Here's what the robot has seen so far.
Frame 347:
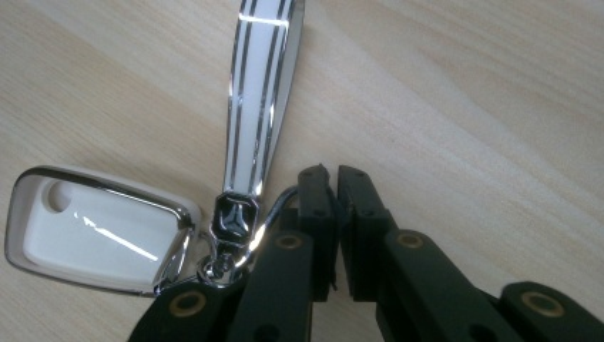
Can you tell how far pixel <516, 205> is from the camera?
4.2 inches

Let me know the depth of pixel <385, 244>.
2.7 inches

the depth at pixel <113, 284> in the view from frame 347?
4.7 inches

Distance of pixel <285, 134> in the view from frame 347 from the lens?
4.6 inches

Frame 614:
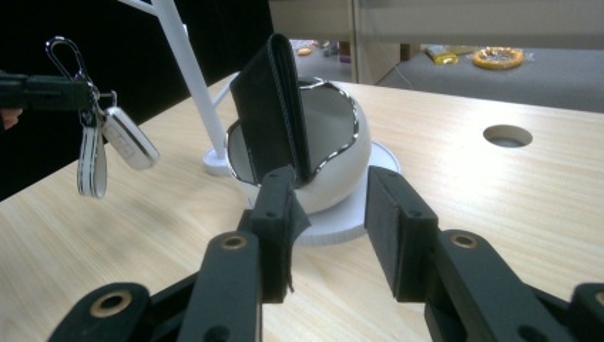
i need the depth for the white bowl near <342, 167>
9.7 inches

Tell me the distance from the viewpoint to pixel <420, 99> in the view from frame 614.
18.3 inches

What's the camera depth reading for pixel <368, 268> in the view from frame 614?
10.0 inches

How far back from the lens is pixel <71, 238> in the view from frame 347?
4.7 inches

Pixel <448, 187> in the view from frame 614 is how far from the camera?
12.2 inches

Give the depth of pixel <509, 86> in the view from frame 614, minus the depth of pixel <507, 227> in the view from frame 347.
64.2 inches

